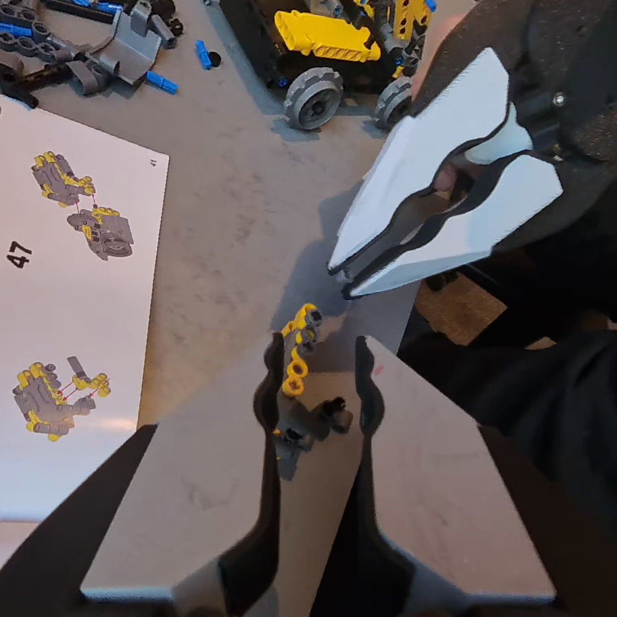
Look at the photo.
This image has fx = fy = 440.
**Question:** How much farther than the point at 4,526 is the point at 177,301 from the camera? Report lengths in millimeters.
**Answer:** 73 mm

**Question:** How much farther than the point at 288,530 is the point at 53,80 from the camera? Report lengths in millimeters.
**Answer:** 54 mm

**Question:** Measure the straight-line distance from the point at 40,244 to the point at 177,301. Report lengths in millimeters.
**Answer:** 57 mm

